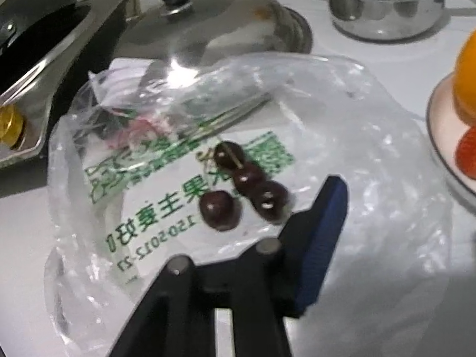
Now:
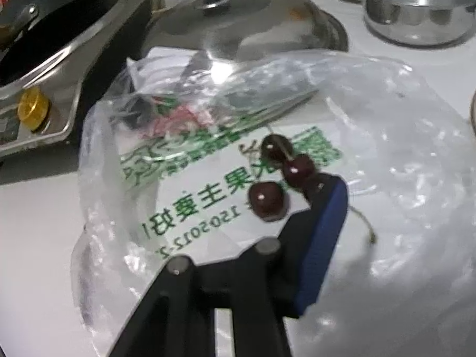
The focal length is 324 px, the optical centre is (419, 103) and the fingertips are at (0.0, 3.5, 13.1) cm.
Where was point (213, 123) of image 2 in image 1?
[171, 131]
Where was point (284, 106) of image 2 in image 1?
[241, 112]
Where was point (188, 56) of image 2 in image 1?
[144, 66]
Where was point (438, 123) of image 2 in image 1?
[387, 125]
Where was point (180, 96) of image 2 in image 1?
[138, 107]
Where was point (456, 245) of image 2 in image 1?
[405, 256]
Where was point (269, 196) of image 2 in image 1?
[218, 205]
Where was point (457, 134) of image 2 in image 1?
[406, 137]
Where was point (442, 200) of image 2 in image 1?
[391, 208]
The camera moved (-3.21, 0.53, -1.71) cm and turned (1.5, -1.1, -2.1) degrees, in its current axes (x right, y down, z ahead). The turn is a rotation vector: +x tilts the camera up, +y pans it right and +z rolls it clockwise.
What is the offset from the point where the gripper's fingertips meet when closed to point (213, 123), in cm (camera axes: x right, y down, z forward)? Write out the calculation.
In image 1: (171, 131)
Lens distortion: too large to triangulate
Estimated depth ≈ 24.3 cm
Right of the camera ≈ -18.1 cm
Down from the camera ≈ 1.8 cm
From the fingertips = (right, down, depth) - fingertips = (-18.1, 1.8, 24.3) - (0.0, 3.5, 13.1) = (-18.1, -1.7, 11.2) cm
Between the fingers? no
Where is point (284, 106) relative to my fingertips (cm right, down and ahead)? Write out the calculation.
In image 1: (241, 112)
Lens distortion: too large to triangulate
Estimated depth ≈ 28.2 cm
Right of the camera ≈ -12.5 cm
Down from the camera ≈ 0.3 cm
From the fingertips = (right, down, depth) - fingertips = (-12.5, 0.3, 28.2) - (0.0, 3.5, 13.1) = (-12.5, -3.2, 15.1) cm
Between the fingers? no
